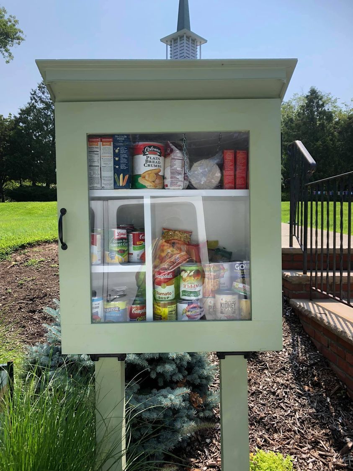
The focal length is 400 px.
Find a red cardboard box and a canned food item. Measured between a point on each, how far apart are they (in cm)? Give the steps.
Red cardboard box: pixel (228, 170), depth ≈ 120.8 cm
Canned food item: pixel (148, 165), depth ≈ 121.1 cm
Difference in the image plane ≈ 24.1 cm
Depth difference = 121.1 - 120.8 = 0.3 cm
Distance = sqrt(difference in the image plane^2 + depth difference^2) = sqrt(24.1^2 + 0.3^2) = 24.1 cm
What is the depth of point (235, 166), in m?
1.193
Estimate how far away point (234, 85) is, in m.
1.070
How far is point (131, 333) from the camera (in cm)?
112.2
